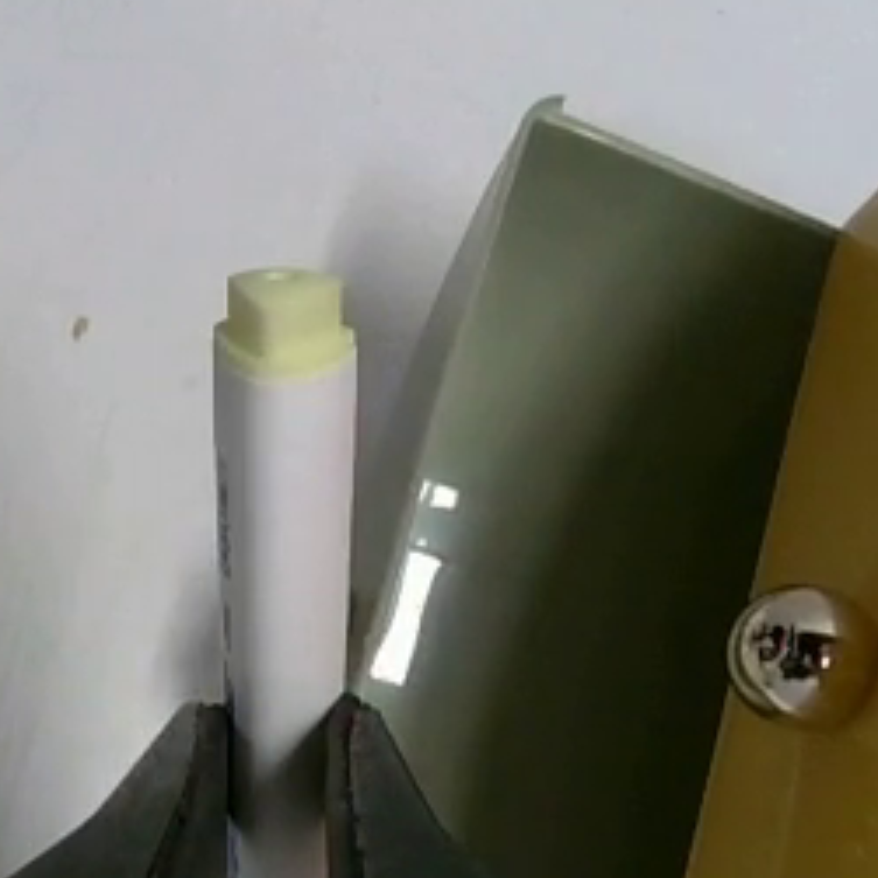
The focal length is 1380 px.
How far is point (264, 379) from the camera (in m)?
0.12
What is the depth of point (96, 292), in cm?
34.5
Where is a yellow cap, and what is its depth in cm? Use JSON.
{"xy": [281, 330], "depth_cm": 11.7}
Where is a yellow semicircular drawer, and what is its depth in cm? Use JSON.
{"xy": [841, 837], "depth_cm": 19.5}
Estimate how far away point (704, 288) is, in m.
0.29
